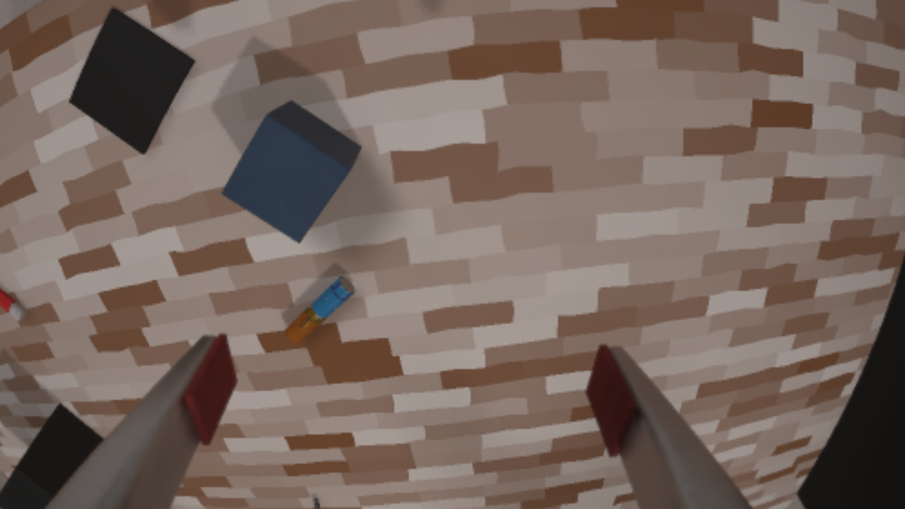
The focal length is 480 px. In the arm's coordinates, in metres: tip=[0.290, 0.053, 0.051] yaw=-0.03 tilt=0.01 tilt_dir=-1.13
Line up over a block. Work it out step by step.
Block: pixel (291, 169)
Spot straight below the gripper: (414, 206)
Gap right in the picture ~ -0.045 m
Gap up in the picture ~ 0.028 m
Picture right, in the arm's axes = (cos(yaw), sin(yaw)) = (cos(-0.03), sin(-0.03)) = (1.000, -0.030)
Picture up, in the arm's axes = (-sin(yaw), cos(yaw)) = (0.030, 1.000)
Move = gap right * picture right + gap up * picture up = -0.045 * (1.000, -0.030) + 0.028 * (0.030, 1.000) = (-0.044, 0.029) m
New position = tip + move = (0.290, 0.053) + (-0.044, 0.029) = (0.246, 0.082) m
Length of the move = sqrt((-0.044)**2 + 0.029**2) = 0.053 m
Lined up already (within 0.02 m)? 0.053 >= 0.02, so no
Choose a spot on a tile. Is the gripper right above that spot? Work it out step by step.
Tile: pixel (129, 80)
Spot straight below the gripper: (414, 206)
Gap right in the picture ~ -0.130 m
Gap up in the picture ~ 0.066 m
Picture right, in the arm's axes = (cos(yaw), sin(yaw)) = (cos(-0.03), sin(-0.03)) = (1.000, -0.030)
Picture up, in the arm's axes = (-sin(yaw), cos(yaw)) = (0.030, 1.000)
Move = gap right * picture right + gap up * picture up = -0.130 * (1.000, -0.030) + 0.066 * (0.030, 1.000) = (-0.128, 0.070) m
New position = tip + move = (0.290, 0.053) + (-0.128, 0.070) = (0.162, 0.123) m
Length of the move = sqrt((-0.128)**2 + 0.070**2) = 0.146 m
Lined up (within 0.02 m)? 0.146 >= 0.02, so no
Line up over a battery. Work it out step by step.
Battery: pixel (320, 309)
Spot straight below the gripper: (414, 206)
Gap right in the picture ~ -0.045 m
Gap up in the picture ~ -0.049 m
Picture right, in the arm's axes = (cos(yaw), sin(yaw)) = (cos(-0.03), sin(-0.03)) = (1.000, -0.030)
Picture up, in the arm's axes = (-sin(yaw), cos(yaw)) = (0.030, 1.000)
Move = gap right * picture right + gap up * picture up = -0.045 * (1.000, -0.030) + (-0.049) * (0.030, 1.000) = (-0.046, -0.048) m
New position = tip + move = (0.290, 0.053) + (-0.046, -0.048) = (0.244, 0.005) m
Length of the move = sqrt((-0.046)**2 + (-0.048)**2) = 0.066 m
Lined up already (within 0.02 m)? 0.066 >= 0.02, so no
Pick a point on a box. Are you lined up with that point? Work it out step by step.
Box: pixel (48, 466)
Spot straight below the gripper: (414, 206)
Gap right in the picture ~ -0.251 m
Gap up in the picture ~ -0.162 m
Picture right, in the arm's axes = (cos(yaw), sin(yaw)) = (cos(-0.03), sin(-0.03)) = (1.000, -0.030)
Picture up, in the arm's axes = (-sin(yaw), cos(yaw)) = (0.030, 1.000)
Move = gap right * picture right + gap up * picture up = -0.251 * (1.000, -0.030) + (-0.162) * (0.030, 1.000) = (-0.256, -0.154) m
New position = tip + move = (0.290, 0.053) + (-0.256, -0.154) = (0.034, -0.101) m
Length of the move = sqrt((-0.256)**2 + (-0.154)**2) = 0.299 m
Lined up (within 0.02 m)? 0.299 >= 0.02, so no
